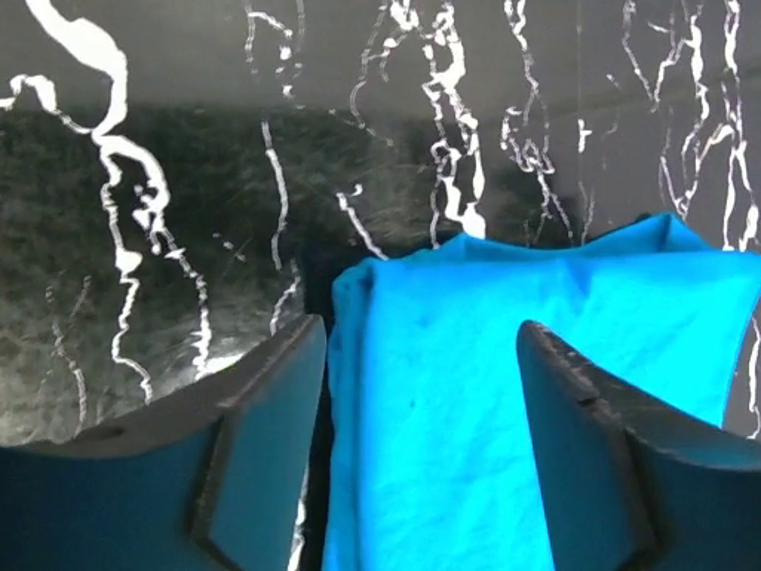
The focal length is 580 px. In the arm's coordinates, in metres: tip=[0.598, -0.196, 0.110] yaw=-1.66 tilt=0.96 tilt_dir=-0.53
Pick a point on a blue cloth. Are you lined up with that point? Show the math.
Blue cloth: pixel (436, 528)
Where the gripper would land if lowered straight down: (303, 301)
Gap right in the picture ≈ 0.041 m
Gap up in the picture ≈ -0.086 m
Picture right, in the arm's axes = (cos(yaw), sin(yaw)) = (cos(-1.66), sin(-1.66)) = (-0.089, -0.996)
Picture up, in the arm's axes = (-sin(yaw), cos(yaw)) = (0.996, -0.089)
Move = gap right × picture right + gap up × picture up = 0.041 × (-0.089, -0.996) + (-0.086) × (0.996, -0.089) = (-0.089, -0.033) m
Target = tip + move = (0.598, -0.196) + (-0.089, -0.033) = (0.509, -0.229) m
Distance to move = √((-0.089)² + (-0.033)²) = 0.095 m
Lined up (within 0.02 m)? 0.095 ≥ 0.02, so no
